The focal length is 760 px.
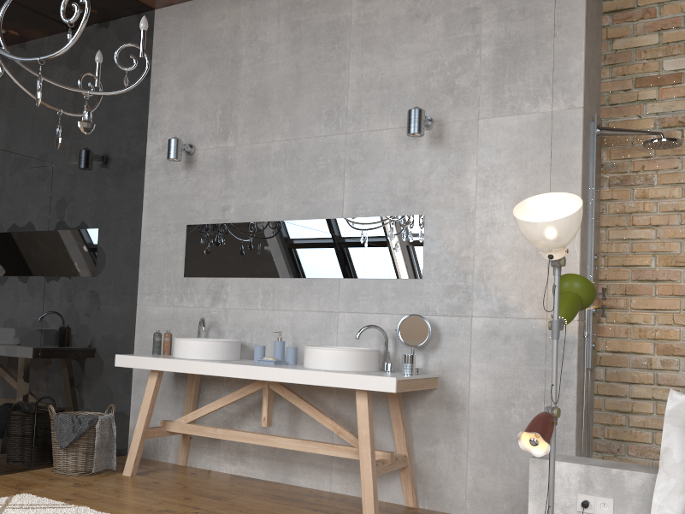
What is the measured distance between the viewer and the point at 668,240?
3243 mm

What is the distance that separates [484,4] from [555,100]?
118 centimetres

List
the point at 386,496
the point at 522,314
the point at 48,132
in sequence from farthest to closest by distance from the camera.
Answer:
the point at 48,132, the point at 386,496, the point at 522,314

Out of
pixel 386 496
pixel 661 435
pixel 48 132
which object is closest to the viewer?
pixel 661 435

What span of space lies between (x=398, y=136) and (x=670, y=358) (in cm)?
212

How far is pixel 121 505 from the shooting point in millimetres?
3995

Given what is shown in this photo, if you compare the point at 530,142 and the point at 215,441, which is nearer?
the point at 530,142

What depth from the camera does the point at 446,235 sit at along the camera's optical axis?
4.41 metres

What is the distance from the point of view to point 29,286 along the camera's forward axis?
476 cm

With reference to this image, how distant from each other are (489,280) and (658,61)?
56.8 inches

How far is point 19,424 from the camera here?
15.3 ft

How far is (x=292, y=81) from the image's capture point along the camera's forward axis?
16.6ft

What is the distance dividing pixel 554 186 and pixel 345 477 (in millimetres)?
2192

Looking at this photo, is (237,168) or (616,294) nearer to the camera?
(616,294)

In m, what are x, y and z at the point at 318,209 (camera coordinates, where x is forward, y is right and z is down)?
(4.87, -0.15, -0.30)

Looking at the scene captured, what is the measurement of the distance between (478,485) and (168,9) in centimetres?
405

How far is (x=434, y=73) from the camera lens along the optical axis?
4565mm

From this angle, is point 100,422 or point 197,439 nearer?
point 100,422

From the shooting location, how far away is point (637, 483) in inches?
118

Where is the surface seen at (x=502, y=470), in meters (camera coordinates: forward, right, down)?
(4.11, 0.86, 1.16)

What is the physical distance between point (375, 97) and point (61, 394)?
2832 millimetres

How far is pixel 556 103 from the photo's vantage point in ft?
11.6

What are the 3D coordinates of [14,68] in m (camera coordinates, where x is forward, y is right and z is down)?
(4.70, -2.05, -1.18)
